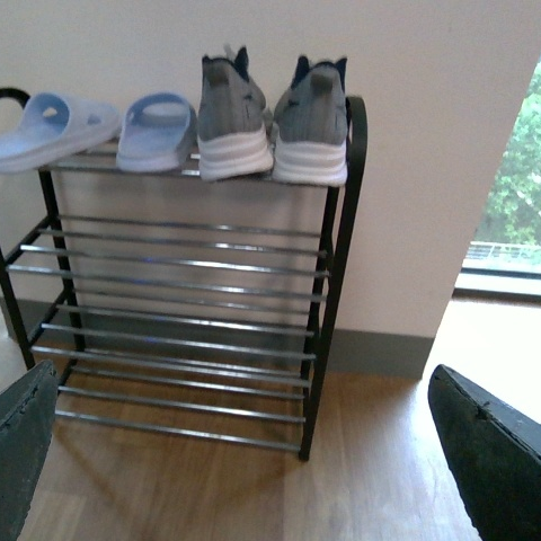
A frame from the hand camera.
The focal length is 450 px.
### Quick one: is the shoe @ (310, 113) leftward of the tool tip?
No.

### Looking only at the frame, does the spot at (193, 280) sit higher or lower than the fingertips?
Higher.

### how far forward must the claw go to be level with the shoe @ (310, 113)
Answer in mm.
413 mm.

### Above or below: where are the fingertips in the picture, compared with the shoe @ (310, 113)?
Below.

